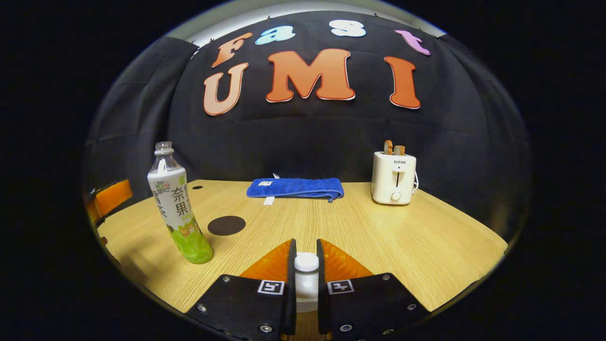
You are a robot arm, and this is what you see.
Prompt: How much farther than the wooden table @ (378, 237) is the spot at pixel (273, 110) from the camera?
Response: roughly 13.2 inches

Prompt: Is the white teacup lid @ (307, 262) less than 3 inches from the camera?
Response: no

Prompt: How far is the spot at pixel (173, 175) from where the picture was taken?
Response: roughly 4.4 inches

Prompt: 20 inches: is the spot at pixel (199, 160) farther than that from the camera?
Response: yes

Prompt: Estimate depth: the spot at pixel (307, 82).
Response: roughly 20.8 inches

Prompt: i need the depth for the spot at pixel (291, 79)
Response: roughly 20.9 inches

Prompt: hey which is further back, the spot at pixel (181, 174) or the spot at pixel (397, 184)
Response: the spot at pixel (397, 184)

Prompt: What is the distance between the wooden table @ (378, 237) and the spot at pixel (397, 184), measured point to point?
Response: roughly 7.9 inches

